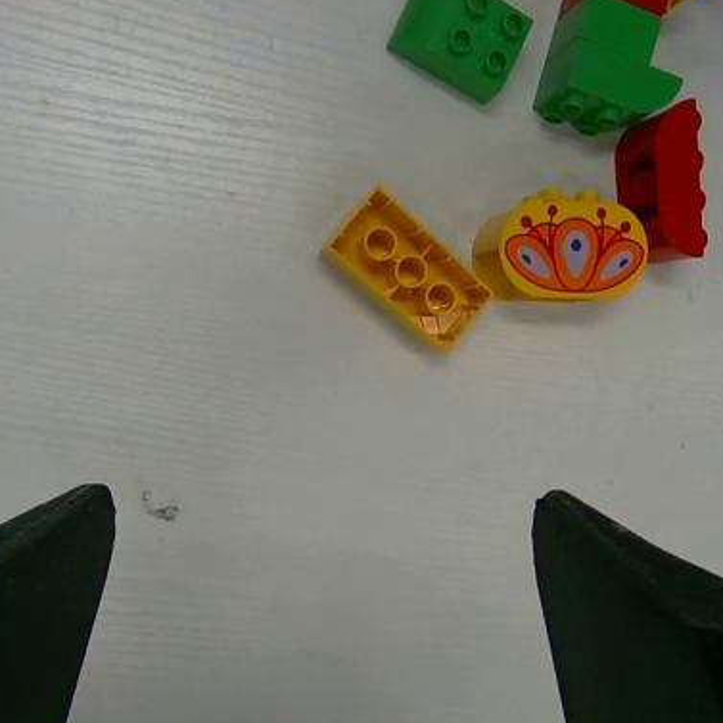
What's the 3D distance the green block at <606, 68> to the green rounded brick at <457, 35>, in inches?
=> 2.3 in
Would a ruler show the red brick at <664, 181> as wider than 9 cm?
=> no
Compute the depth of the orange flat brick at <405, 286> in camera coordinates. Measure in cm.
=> 28.8 cm
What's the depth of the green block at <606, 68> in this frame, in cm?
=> 28.5 cm
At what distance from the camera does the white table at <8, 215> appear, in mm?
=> 279 mm
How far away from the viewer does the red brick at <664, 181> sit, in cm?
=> 29.5 cm
